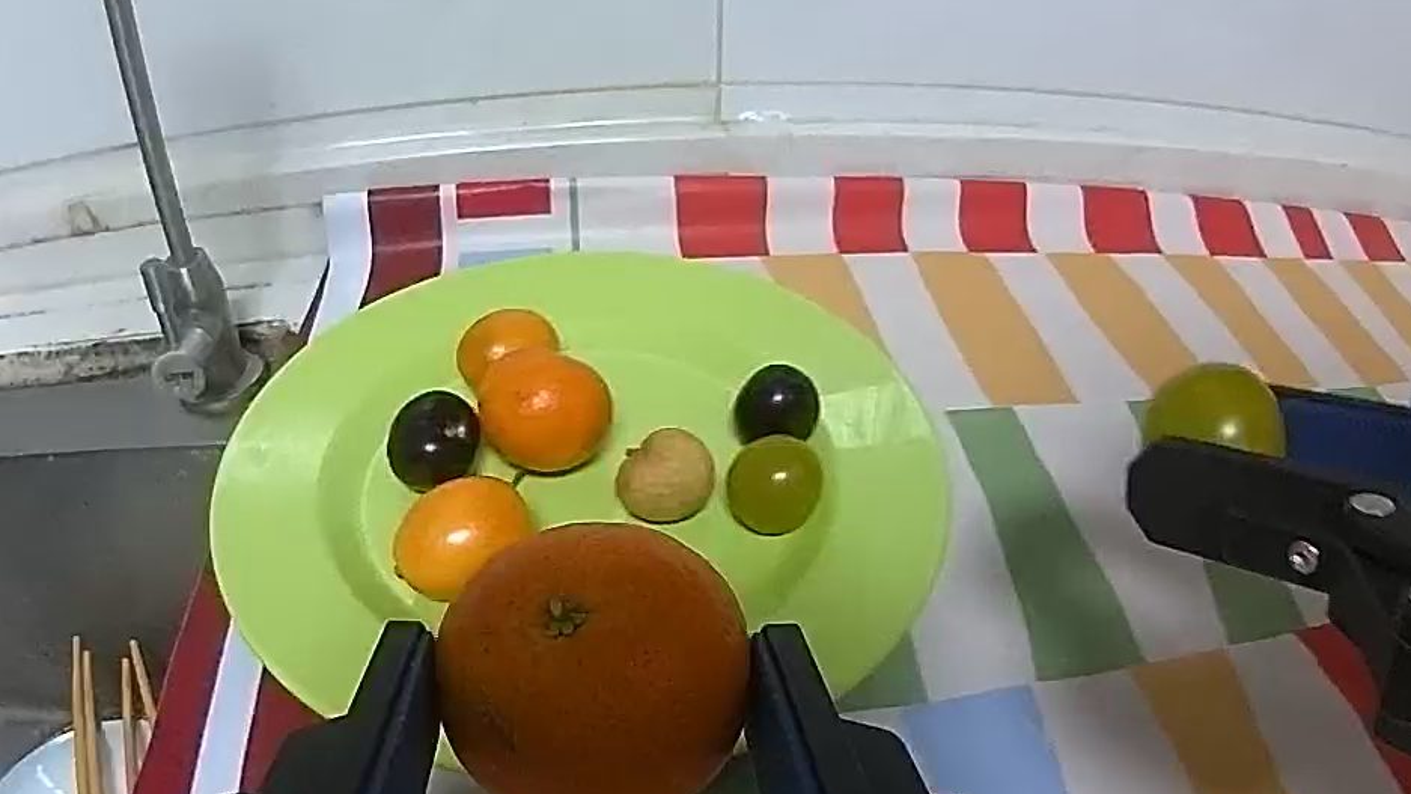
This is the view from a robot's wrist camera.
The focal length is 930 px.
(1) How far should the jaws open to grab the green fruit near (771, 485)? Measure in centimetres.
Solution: 2.7 centimetres
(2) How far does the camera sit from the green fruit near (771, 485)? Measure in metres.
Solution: 0.252 metres
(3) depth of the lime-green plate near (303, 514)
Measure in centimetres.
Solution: 26.7 centimetres
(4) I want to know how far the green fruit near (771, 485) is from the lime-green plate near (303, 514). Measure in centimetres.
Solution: 13.7 centimetres
